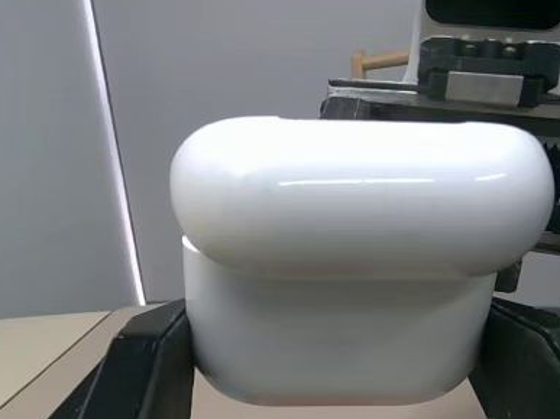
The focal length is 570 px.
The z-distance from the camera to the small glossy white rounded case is 7.4 cm.
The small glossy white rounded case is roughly 4.6 cm across.
